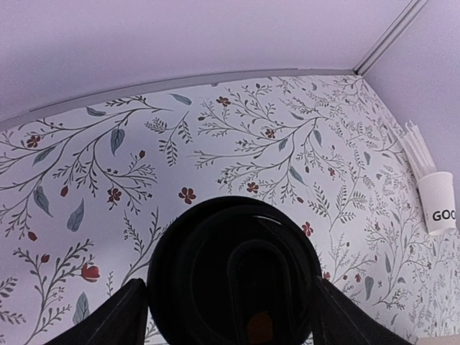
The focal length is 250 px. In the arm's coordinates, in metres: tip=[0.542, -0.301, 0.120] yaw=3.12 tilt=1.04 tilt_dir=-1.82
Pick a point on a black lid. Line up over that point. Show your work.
Black lid: pixel (233, 267)
Spot straight below the gripper: (228, 293)
Offset right in the picture ~ 0.000 m
Offset up in the picture ~ 0.010 m
Picture right, in the arm's axes = (cos(yaw), sin(yaw)) = (cos(3.12), sin(3.12)) = (-1.000, 0.022)
Picture up, in the arm's axes = (-sin(yaw), cos(yaw)) = (-0.022, -1.000)
Move = offset right * picture right + offset up * picture up = 0.000 * (-1.000, 0.022) + 0.010 * (-0.022, -1.000) = (0.000, -0.010) m
New position = tip + move = (0.542, -0.301) + (0.000, -0.010) = (0.542, -0.311) m
Distance to move = sqrt(0.000**2 + (-0.010)**2) = 0.010 m
Lined up before the move (within 0.02 m)? 0.010 < 0.02, so yes
